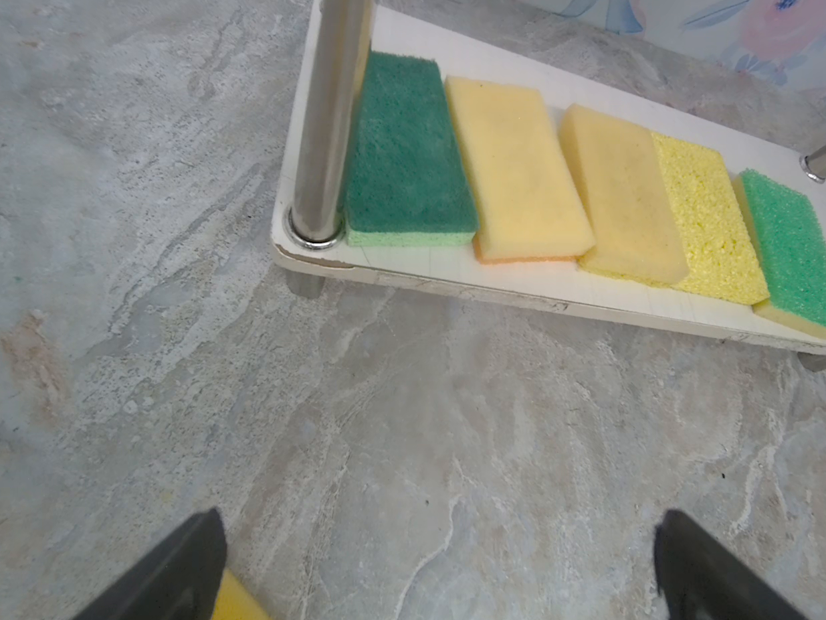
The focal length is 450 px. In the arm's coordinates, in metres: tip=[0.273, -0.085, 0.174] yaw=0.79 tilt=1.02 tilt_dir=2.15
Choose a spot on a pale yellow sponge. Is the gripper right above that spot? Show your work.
Pale yellow sponge: at (531, 212)
Going straight down, the gripper lands at: (329, 547)
Offset right in the image ≈ 0.085 m
Offset up in the image ≈ 0.154 m
Image right, in the arm's axes = (cos(yaw), sin(yaw)) = (cos(0.79), sin(0.79)) = (0.704, 0.710)
Image up, in the arm's axes = (-sin(yaw), cos(yaw)) = (-0.710, 0.704)
Move = offset right · image right + offset up · image up = 0.085 · (0.704, 0.710) + 0.154 · (-0.710, 0.704) = (-0.049, 0.169) m
Goal = tip + move = (0.273, -0.085) + (-0.049, 0.169) = (0.224, 0.084) m
Distance to move = √((-0.049)² + 0.169²) = 0.176 m
Lined up (within 0.02 m)? 0.176 ≥ 0.02, so no
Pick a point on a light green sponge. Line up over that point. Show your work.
Light green sponge: at (807, 304)
Going straight down, the gripper lands at: (329, 547)
Offset right in the image ≈ 0.303 m
Offset up in the image ≈ 0.136 m
Image right, in the arm's axes = (cos(yaw), sin(yaw)) = (cos(0.79), sin(0.79)) = (0.704, 0.710)
Image up, in the arm's axes = (-sin(yaw), cos(yaw)) = (-0.710, 0.704)
Move = offset right · image right + offset up · image up = 0.303 · (0.704, 0.710) + 0.136 · (-0.710, 0.704) = (0.117, 0.311) m
Goal = tip + move = (0.273, -0.085) + (0.117, 0.311) = (0.390, 0.226) m
Distance to move = √(0.117² + 0.311²) = 0.332 m
Lined up before the move (within 0.02 m)? 0.332 ≥ 0.02, so no
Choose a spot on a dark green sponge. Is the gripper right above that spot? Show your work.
Dark green sponge: at (406, 201)
Going straight down, the gripper lands at: (329, 547)
Offset right in the image ≈ 0.011 m
Offset up in the image ≈ 0.143 m
Image right, in the arm's axes = (cos(yaw), sin(yaw)) = (cos(0.79), sin(0.79)) = (0.704, 0.710)
Image up, in the arm's axes = (-sin(yaw), cos(yaw)) = (-0.710, 0.704)
Move = offset right · image right + offset up · image up = 0.011 · (0.704, 0.710) + 0.143 · (-0.710, 0.704) = (-0.094, 0.108) m
Goal = tip + move = (0.273, -0.085) + (-0.094, 0.108) = (0.179, 0.023) m
Distance to move = √((-0.094)² + 0.108²) = 0.143 m
Lined up (within 0.02 m)? 0.143 ≥ 0.02, so no
